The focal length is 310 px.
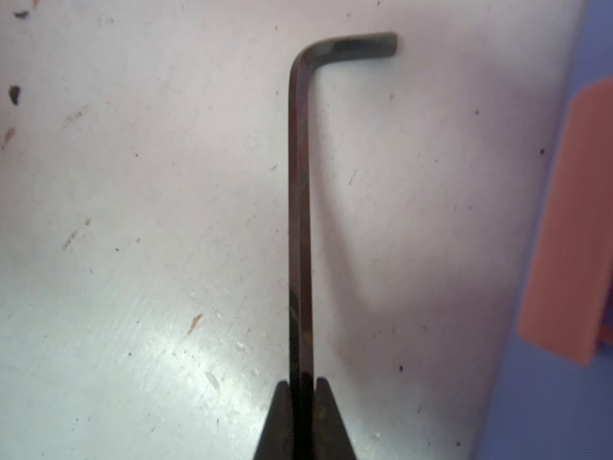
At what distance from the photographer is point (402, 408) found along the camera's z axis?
127mm

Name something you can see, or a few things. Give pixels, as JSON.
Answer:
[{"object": "dark metal L-shaped hex key", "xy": [300, 215]}]

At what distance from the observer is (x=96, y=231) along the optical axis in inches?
5.31

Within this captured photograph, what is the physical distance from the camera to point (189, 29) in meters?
0.136

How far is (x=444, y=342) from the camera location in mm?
127

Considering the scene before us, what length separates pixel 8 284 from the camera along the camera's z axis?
136 mm

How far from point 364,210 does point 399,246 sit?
2.0cm

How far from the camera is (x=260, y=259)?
5.17 inches

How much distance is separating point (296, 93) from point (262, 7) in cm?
4.3

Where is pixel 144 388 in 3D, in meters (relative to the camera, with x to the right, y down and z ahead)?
(-0.070, 0.064, 0.132)

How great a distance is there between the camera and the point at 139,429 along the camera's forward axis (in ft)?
0.430

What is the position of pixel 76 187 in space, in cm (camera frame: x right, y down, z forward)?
(-10.5, -1.8, 13.6)

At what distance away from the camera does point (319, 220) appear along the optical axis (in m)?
0.131

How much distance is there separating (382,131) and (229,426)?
5.28 inches

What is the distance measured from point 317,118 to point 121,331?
0.122 m
